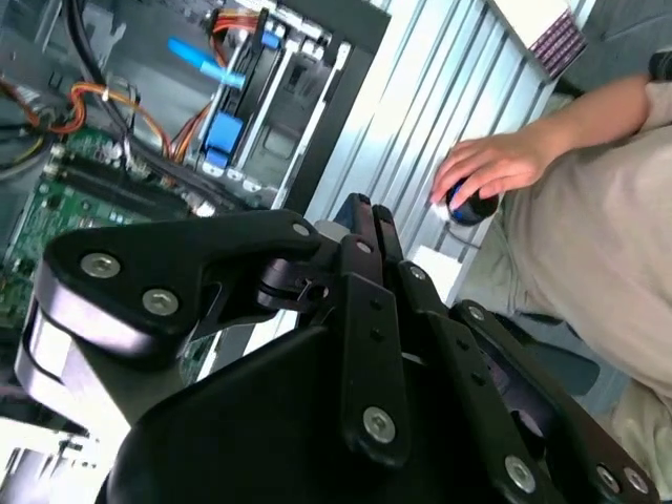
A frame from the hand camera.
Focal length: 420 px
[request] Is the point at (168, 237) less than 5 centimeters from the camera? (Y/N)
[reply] N.
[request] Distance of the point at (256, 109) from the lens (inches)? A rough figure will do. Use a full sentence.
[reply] In camera coordinates, the point at (256, 109) has a depth of 13 inches.
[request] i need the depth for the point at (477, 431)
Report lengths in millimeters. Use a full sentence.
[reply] The point at (477, 431) is at a depth of 72 millimeters.
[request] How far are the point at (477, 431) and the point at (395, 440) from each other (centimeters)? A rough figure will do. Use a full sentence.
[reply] The distance separating the point at (477, 431) and the point at (395, 440) is roughly 2 centimeters.
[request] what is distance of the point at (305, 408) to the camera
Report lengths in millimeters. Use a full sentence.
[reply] The point at (305, 408) has a depth from the camera of 70 millimeters.
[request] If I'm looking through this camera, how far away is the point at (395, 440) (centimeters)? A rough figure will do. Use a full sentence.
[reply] Seen from the camera, the point at (395, 440) lies at a depth of 6 centimeters.
